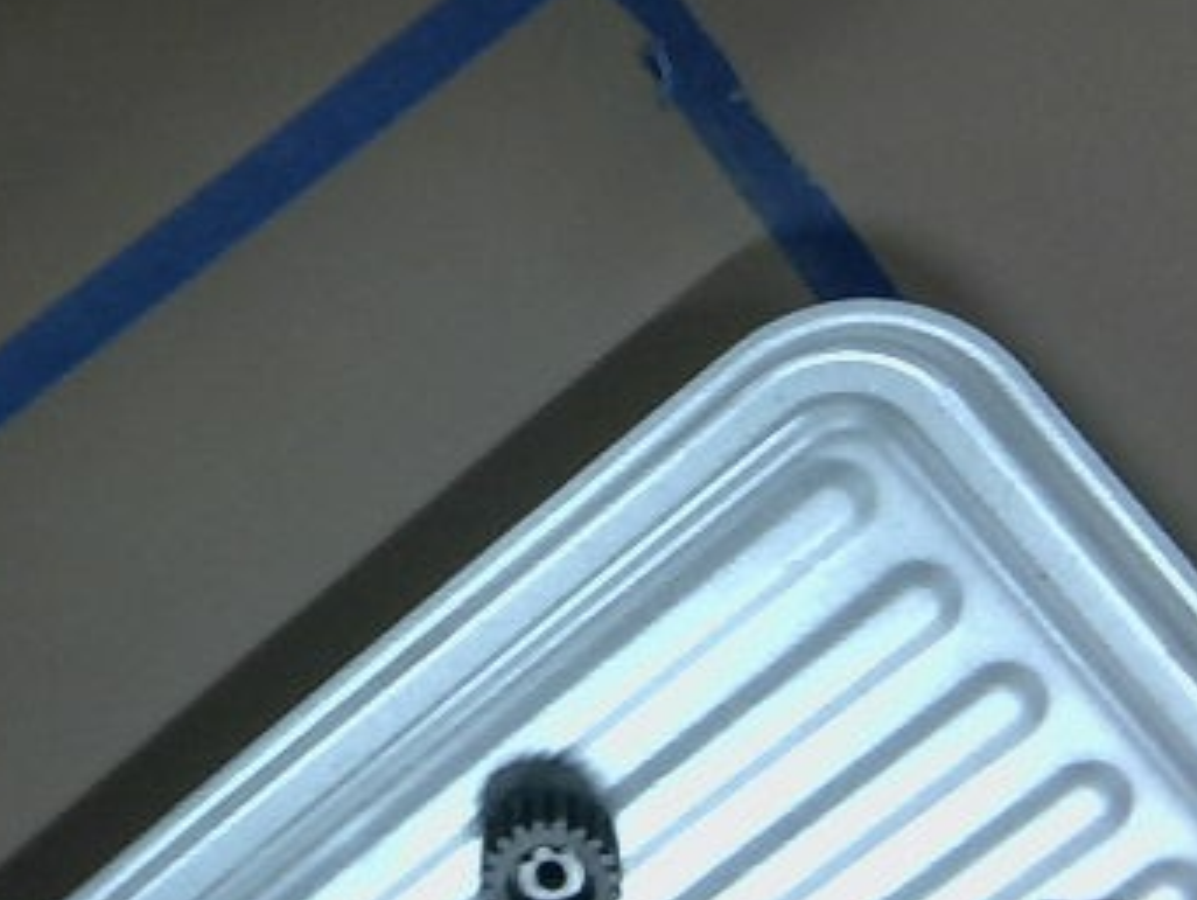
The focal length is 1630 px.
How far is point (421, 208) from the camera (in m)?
0.242
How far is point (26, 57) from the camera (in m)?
0.244
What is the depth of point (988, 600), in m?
0.240
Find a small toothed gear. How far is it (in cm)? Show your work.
Position in the image: (551, 838)
Opposite edges: (484, 850), (617, 850)
Size in the image = 617 − 484 = 133 px
True size ≈ 2.0 cm
Distance from the camera = focal length × true size ÷ size in the image = 1630 × 2.0 ÷ 133 = 24.5 cm
